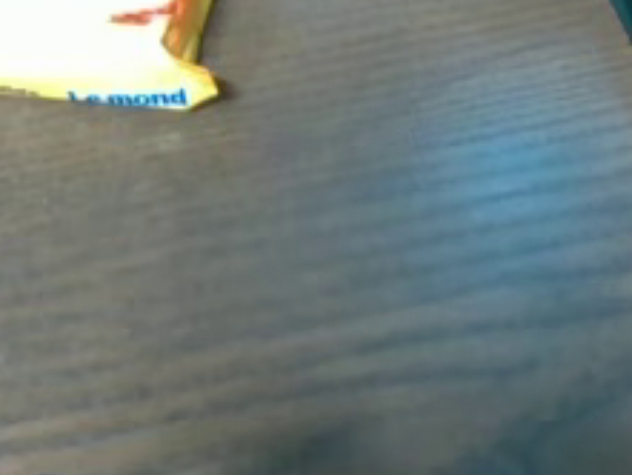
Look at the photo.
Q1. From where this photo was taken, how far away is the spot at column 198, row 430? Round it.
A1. 20cm

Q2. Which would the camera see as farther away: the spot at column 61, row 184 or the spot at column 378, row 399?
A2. the spot at column 61, row 184

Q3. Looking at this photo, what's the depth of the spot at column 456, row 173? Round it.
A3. 22cm

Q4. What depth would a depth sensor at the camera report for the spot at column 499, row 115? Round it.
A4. 23cm

